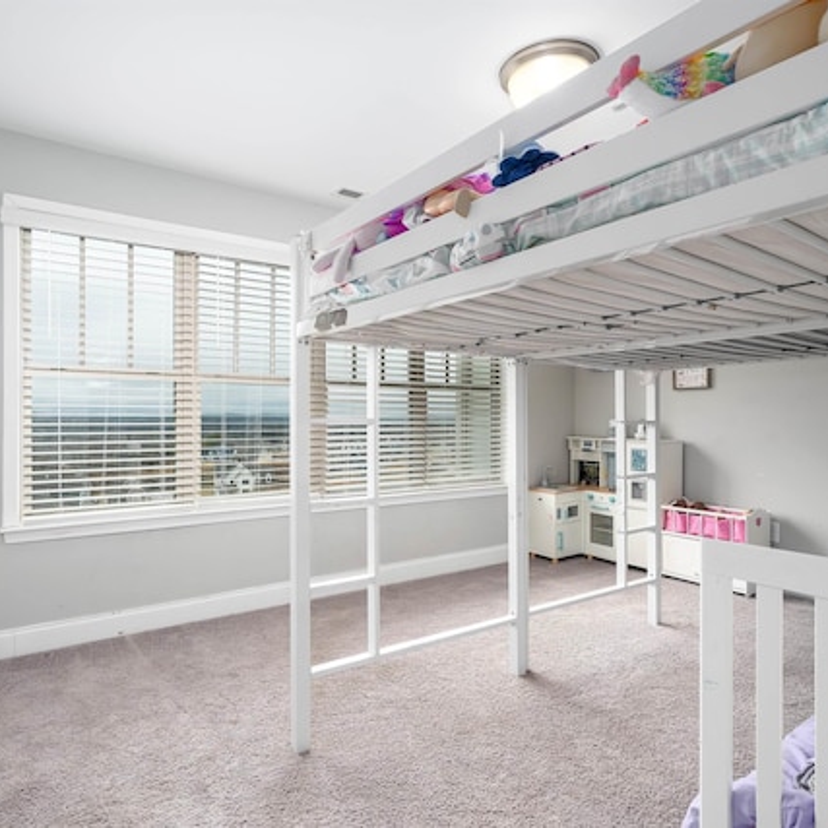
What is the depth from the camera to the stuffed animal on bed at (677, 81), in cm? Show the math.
Opposite edges: (608, 87), (732, 82)
Physical span across the view: about 18.7 cm
Apparent span = sqrt((732 - 608)^2 + (87 - 82)^2) = 124 px
Focal length: about 580 px
Depth = focal length * physical span / apparent span = 580 * 18.7 / 124 = 87.5 cm
